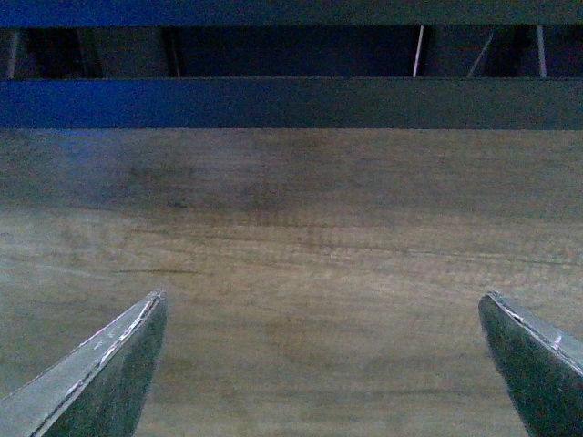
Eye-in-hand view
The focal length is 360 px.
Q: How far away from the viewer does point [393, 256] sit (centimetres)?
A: 26.2
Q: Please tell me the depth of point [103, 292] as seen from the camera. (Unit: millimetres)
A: 290
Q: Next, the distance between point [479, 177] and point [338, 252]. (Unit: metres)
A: 0.106
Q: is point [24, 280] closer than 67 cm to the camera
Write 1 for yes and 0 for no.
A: 1
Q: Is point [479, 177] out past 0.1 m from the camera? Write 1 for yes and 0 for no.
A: 1
